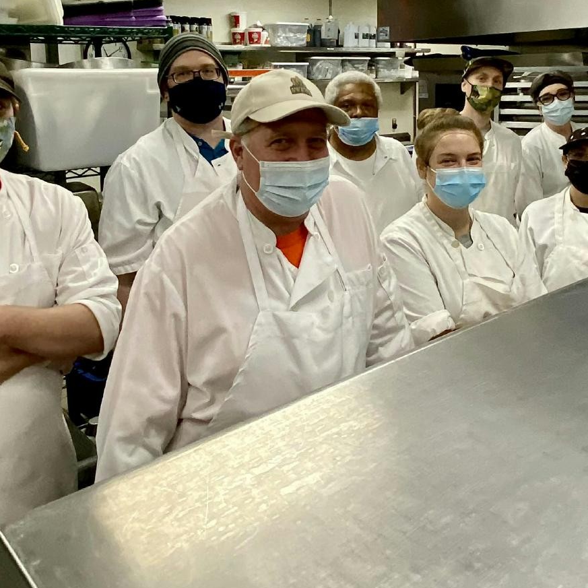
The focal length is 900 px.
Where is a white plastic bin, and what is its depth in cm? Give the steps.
Pixel: (84, 114)
Edge pixels: (17, 126), (159, 100)
Size in the image = sqrt((159 - 17)**2 + (126 - 100)**2) = 144 px
Actual size ~ 42.1 cm
Depth = focal length * actual size / size in the image = 900 * 42.1 / 144 = 263.1 cm
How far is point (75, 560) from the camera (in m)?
0.818
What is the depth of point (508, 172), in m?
3.535
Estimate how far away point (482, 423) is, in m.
0.944
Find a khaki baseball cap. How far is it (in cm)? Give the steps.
Pixel: (281, 100)
Edge pixels: (234, 98), (348, 114)
Size in the image = sqrt((348 - 234)**2 + (114 - 98)**2) = 115 px
Actual size ~ 22.3 cm
Depth = focal length * actual size / size in the image = 900 * 22.3 / 115 = 174.5 cm
